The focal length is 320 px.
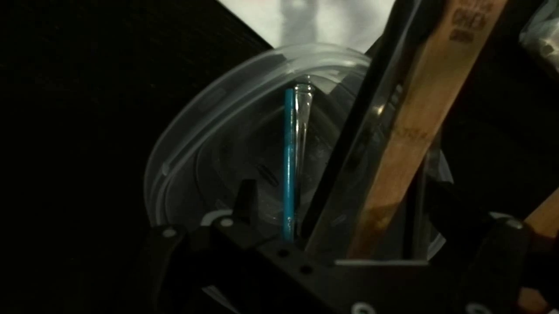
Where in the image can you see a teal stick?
[289, 162]

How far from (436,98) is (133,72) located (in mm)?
189

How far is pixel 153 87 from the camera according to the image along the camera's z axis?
0.22m

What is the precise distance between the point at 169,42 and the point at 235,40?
1.72 inches

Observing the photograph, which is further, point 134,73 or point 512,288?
point 134,73

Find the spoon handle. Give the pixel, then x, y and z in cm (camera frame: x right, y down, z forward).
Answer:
[410, 122], at (5.4, -1.5, 13.4)

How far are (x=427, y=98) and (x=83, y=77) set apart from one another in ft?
0.70

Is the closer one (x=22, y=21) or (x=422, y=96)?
(x=422, y=96)

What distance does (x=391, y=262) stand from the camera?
98mm

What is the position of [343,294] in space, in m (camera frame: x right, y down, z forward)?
(0.014, 0.031, 0.073)

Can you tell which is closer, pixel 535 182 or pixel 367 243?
pixel 367 243

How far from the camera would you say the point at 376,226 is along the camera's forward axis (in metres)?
0.16

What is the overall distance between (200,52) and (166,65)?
25 mm

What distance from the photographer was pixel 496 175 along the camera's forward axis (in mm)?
285

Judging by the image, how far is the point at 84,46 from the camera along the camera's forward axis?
20.9cm

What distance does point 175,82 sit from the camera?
0.22 m

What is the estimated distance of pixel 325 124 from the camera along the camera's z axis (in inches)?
9.61

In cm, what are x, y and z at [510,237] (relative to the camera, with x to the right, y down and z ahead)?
(7.5, 2.6, 10.5)

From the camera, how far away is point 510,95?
10.04 inches
